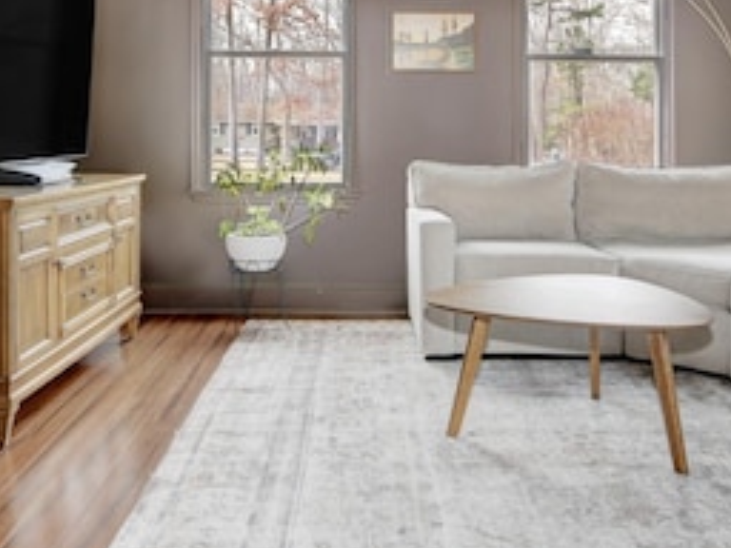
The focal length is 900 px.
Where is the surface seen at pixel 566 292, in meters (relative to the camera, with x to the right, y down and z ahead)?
(0.70, 0.05, 3.17)

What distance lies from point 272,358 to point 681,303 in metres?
1.84

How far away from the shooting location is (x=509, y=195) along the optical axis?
4.38 metres

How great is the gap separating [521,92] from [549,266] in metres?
1.52

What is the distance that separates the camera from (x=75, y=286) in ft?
11.7

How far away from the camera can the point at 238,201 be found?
5.05 m

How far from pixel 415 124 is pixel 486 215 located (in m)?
0.93

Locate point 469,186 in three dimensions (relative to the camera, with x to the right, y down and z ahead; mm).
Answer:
(513, -439, 4391)

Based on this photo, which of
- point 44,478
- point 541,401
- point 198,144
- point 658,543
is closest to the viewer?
point 658,543

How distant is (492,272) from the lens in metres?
3.94

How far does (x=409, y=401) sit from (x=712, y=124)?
2825 mm

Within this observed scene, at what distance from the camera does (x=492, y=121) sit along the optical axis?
16.5 ft

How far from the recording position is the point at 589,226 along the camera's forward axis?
4.45 metres

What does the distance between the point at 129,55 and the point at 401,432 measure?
9.56 ft

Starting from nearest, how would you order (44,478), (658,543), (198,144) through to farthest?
(658,543) → (44,478) → (198,144)

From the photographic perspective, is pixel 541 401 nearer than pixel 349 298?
Yes

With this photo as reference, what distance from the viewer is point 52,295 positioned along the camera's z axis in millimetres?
3325

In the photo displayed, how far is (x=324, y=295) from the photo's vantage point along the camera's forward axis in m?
5.15

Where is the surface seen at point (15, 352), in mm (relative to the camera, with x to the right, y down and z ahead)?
(-1136, 241, 3015)

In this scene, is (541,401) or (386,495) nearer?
(386,495)

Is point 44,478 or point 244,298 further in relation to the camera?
point 244,298

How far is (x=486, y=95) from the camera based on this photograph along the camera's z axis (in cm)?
502

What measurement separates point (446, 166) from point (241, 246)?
114cm
